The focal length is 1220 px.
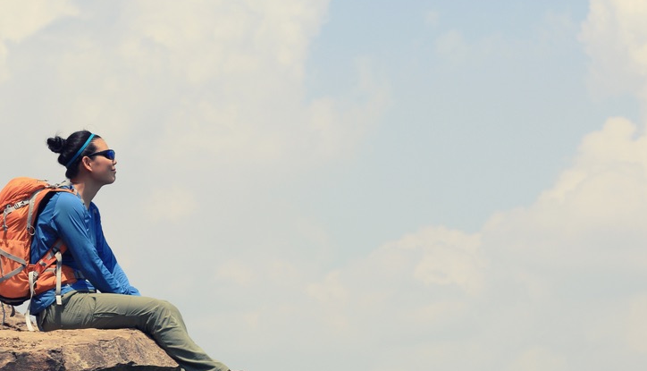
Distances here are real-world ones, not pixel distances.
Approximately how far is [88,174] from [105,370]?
197cm

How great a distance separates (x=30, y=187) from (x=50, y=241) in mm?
588

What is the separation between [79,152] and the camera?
38.7ft

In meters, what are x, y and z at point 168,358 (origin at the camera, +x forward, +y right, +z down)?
(11.53, -1.47, 1.63)

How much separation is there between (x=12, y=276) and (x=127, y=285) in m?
1.17

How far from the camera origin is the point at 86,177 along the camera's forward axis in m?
11.8

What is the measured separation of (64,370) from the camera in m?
10.8

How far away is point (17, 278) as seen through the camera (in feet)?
37.4

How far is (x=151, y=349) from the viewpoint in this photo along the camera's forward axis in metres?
11.4

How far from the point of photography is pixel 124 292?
11.8m

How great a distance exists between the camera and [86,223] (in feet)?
38.0

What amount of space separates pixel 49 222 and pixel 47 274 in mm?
485

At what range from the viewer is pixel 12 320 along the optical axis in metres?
13.3

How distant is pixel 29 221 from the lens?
11511 mm

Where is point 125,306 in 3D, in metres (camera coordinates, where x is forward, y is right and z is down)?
(11.51, -1.87, 1.14)

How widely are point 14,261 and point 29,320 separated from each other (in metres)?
0.57

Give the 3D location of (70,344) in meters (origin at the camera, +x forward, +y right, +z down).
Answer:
(11.02, -2.29, 1.44)

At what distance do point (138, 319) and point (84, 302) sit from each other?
52 centimetres
